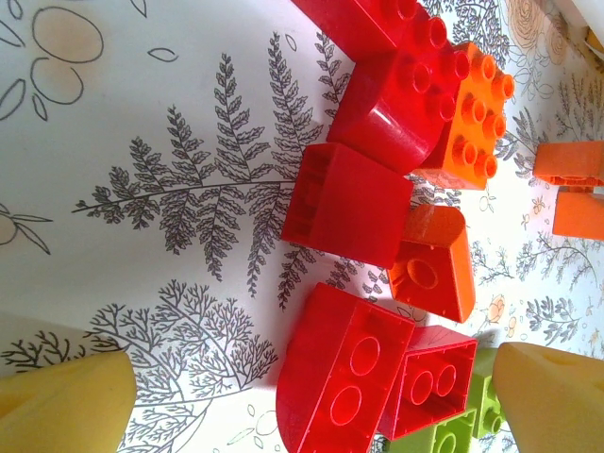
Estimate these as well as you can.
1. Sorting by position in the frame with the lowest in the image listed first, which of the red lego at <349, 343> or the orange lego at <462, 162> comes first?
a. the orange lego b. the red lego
b. the red lego
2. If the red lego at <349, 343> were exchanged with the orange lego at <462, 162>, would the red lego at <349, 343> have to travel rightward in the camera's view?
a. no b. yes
b. yes
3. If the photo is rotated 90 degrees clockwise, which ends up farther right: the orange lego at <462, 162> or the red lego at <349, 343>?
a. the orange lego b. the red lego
a. the orange lego
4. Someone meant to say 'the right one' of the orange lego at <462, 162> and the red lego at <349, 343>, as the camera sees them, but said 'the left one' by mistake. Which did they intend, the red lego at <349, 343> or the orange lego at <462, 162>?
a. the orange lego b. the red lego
a. the orange lego
